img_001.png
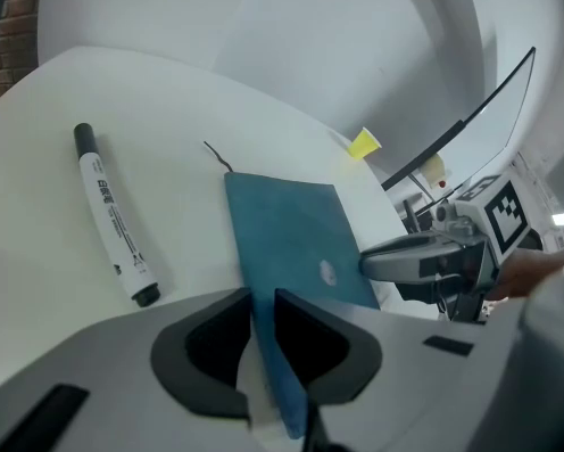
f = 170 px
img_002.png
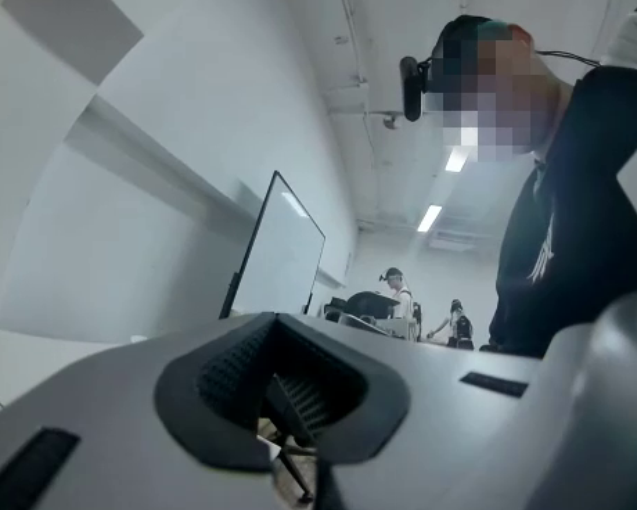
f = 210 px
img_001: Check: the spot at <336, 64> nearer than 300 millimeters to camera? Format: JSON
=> {"estimate": false}
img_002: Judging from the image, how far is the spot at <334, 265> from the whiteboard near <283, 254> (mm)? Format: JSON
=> {"estimate_mm": 2273}
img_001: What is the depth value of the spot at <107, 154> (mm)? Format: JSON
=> {"estimate_mm": 86}
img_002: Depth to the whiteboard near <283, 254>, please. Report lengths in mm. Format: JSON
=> {"estimate_mm": 1280}
